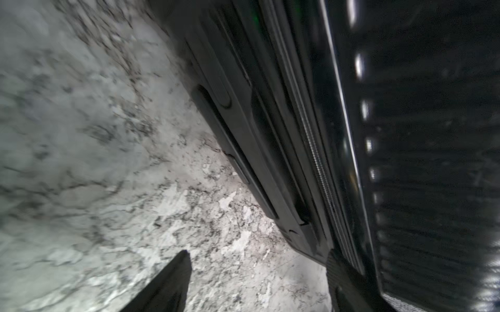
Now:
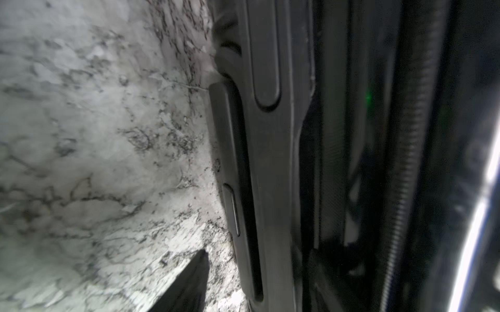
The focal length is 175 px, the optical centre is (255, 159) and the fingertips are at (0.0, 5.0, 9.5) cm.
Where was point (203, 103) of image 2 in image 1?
[150, 88]
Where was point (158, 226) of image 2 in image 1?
[142, 198]
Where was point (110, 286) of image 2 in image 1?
[117, 246]
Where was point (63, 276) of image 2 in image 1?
[77, 242]
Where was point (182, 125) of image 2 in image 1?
[135, 112]
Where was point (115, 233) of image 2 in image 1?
[106, 208]
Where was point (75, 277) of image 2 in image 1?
[87, 242]
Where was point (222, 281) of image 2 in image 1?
[219, 233]
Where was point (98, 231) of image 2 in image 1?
[92, 209]
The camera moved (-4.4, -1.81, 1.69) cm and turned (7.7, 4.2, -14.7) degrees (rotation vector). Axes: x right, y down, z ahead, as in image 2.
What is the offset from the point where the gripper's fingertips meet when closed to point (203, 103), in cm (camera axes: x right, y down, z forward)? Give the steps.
Same point in image 1: (150, 88)
Lens distortion: small
Corrected for the turn = (150, 88) rotated by (-7.7, -4.2, 14.7) degrees = (157, 86)
Shift in x = 157 - 203 = -46 px
Pixels from centre = 157 - 255 = -98 px
Depth = (focal length * move right - pixels from centre * move ahead) / shift = (175 * (-4.4) - (-98) * 1.69) / (-46) = (-770 - (-165.62)) / (-46) = -604.38 / (-46) = 13.1 cm
Right of the camera ≈ -3.9 cm
Down from the camera ≈ -3.9 cm
Offset = (right, down, depth) - fingertips = (-3.9, -3.9, 13.1) - (0.0, 5.0, 9.5) = (-3.9, -8.9, 3.6) cm
Between the fingers? no
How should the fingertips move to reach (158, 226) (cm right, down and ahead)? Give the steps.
Same point in image 1: (142, 198)
Lens distortion: small
Corrected for the turn = (142, 198) rotated by (-7.7, -4.2, 14.7) degrees = (109, 191)
Shift in x = 109 - 158 = -49 px
Pixels from centre = 109 - 255 = -146 px
Depth = (focal length * move right - pixels from centre * move ahead) / shift = (175 * (-4.4) - (-146) * 1.69) / (-49) = (-770 - (-246.74)) / (-49) = -523.26 / (-49) = 10.7 cm
Right of the camera ≈ -5.9 cm
Down from the camera ≈ 3.8 cm
Offset = (right, down, depth) - fingertips = (-5.9, 3.8, 10.7) - (0.0, 5.0, 9.5) = (-5.9, -1.2, 1.2) cm
Between the fingers? no
